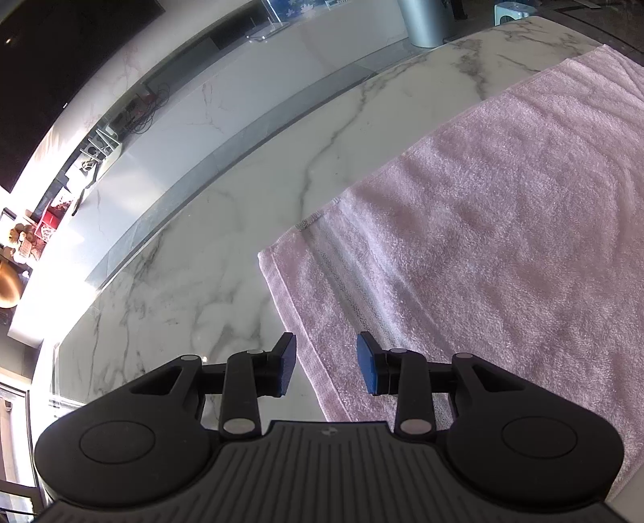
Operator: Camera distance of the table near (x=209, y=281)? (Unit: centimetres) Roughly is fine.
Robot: 27 centimetres
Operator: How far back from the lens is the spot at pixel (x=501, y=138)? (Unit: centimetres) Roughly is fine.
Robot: 21 centimetres
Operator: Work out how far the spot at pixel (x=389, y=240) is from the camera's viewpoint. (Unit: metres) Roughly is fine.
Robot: 0.21 metres
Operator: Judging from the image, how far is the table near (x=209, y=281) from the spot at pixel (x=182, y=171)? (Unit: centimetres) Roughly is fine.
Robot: 114 centimetres
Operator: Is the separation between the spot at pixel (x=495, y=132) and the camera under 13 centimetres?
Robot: No
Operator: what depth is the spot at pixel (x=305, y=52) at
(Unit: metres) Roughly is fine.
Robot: 1.03 metres
